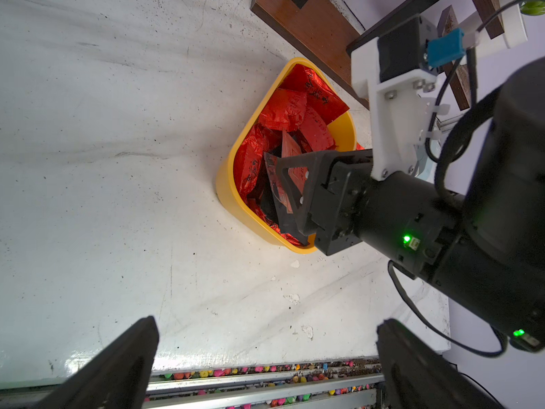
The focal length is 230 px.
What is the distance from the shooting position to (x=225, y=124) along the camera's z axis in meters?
0.310

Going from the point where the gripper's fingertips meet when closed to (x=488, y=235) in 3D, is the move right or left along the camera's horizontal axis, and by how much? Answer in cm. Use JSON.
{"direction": "right", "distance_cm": 9.3}

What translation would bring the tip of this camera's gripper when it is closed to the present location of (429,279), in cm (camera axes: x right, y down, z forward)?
(9.5, -0.7, 4.3)

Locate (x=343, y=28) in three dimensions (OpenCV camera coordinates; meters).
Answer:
(0.154, -0.358, 0.494)

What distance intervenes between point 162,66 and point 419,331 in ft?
2.368

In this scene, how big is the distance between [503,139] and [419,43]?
0.087m

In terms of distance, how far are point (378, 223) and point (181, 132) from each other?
0.234 meters

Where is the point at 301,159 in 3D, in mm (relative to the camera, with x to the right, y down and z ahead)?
(25, -36, 195)

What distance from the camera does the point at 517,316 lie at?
11.0cm

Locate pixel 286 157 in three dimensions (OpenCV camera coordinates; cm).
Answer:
(1.3, -4.2, 21.9)

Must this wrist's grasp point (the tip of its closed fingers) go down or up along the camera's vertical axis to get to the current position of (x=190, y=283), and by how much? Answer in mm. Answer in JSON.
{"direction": "down", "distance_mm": 34}

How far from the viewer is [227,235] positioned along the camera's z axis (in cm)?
29.1

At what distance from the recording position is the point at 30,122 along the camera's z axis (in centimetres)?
19.6

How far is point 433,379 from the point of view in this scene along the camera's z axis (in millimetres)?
66

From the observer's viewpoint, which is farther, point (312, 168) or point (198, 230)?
point (198, 230)

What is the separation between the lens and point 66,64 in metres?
0.215

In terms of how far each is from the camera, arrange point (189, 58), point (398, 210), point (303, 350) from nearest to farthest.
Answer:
point (398, 210) → point (189, 58) → point (303, 350)

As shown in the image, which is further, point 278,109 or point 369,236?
point 278,109

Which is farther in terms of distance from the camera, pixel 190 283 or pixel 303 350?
pixel 303 350

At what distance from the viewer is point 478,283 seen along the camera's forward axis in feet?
0.390

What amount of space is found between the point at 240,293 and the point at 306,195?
6.73 inches

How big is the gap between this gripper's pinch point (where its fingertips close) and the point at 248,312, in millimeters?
219

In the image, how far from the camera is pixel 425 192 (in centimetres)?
14.9

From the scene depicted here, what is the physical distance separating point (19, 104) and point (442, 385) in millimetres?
319

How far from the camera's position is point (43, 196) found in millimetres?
195

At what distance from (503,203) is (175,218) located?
0.260m

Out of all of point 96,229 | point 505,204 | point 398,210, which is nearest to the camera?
point 505,204
